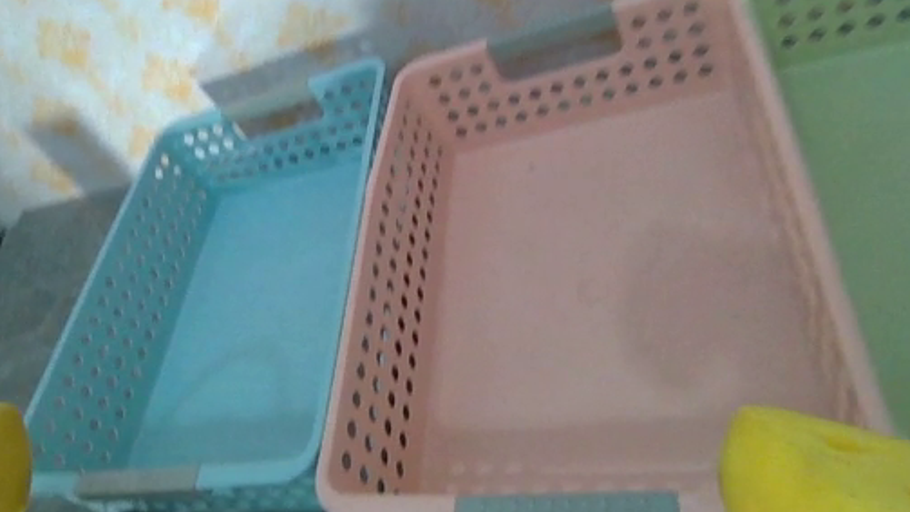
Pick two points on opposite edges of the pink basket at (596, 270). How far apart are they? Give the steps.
True size ≈ 21.3 cm
Edges: (337, 376), (821, 228)
Size in the image = √((821 - 337)² + (376 - 228)²) = 506 px
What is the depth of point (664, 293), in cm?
37.0
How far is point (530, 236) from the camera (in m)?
0.44
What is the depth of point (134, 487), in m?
0.34
